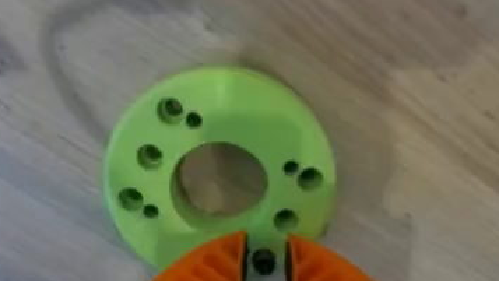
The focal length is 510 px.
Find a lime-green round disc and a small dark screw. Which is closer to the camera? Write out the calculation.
Lime-green round disc: pixel (221, 104), depth ≈ 18.5 cm
Small dark screw: pixel (264, 257), depth ≈ 22.0 cm
Compare the depths: 18.5 < 22.0
Closer: lime-green round disc
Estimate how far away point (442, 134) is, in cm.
21.3
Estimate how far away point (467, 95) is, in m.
0.207
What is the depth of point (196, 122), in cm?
19.2
